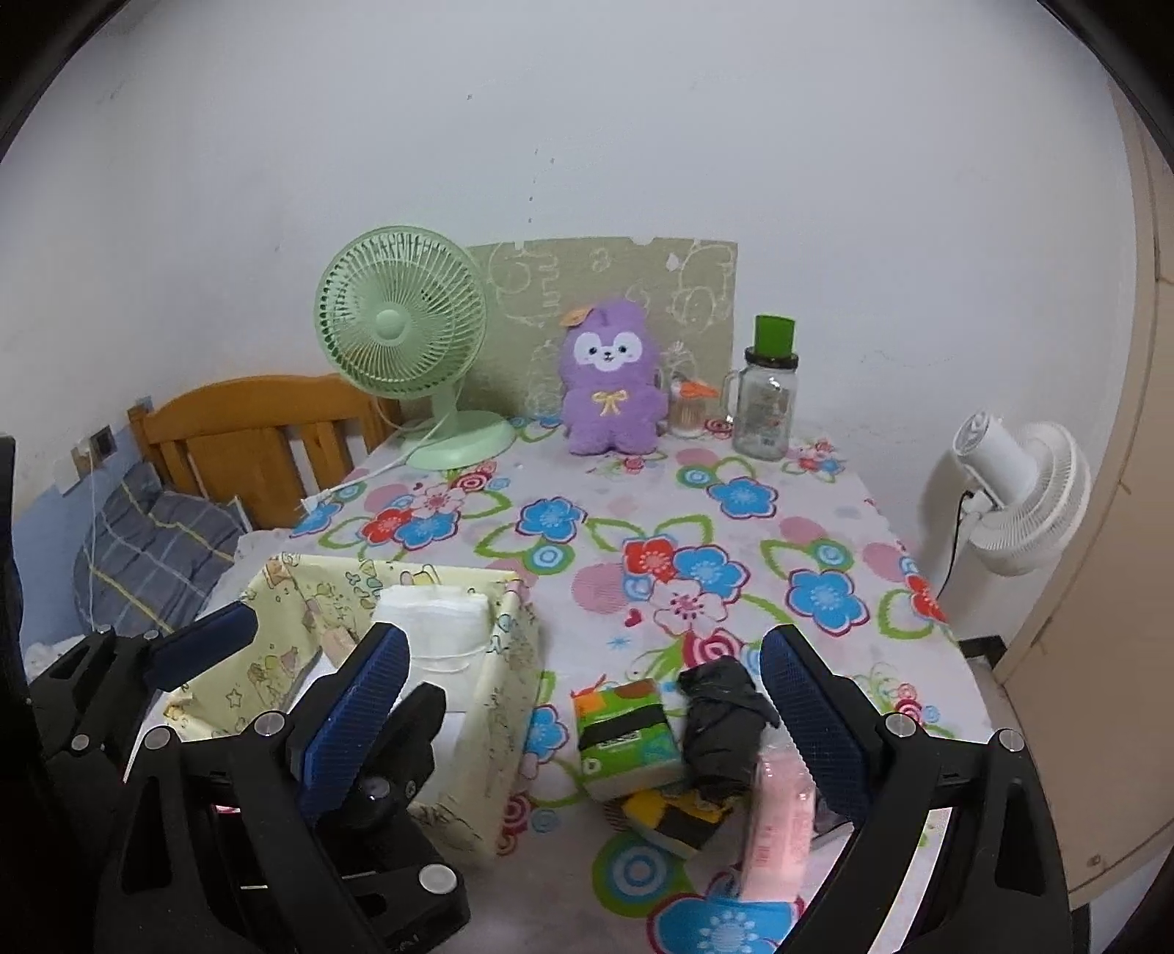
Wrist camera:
[request] Horizontally in the image, is the green lid on the left or the right of the green desk fan?
(1) left (2) right
[reply] 2
[request] To bring the yellow cartoon-print fabric box at (307, 601) over to the green desk fan, does the robot need to move it down or up in the image?
(1) down (2) up
[reply] 2
[request] Given that the green lid won't move, must the yellow cartoon-print fabric box at (307, 601) go left or right to reach it?
(1) right (2) left
[reply] 1
[request] In the robot's view, is the purple plush toy wider than 80 millimetres?
(1) Yes (2) No
[reply] 1
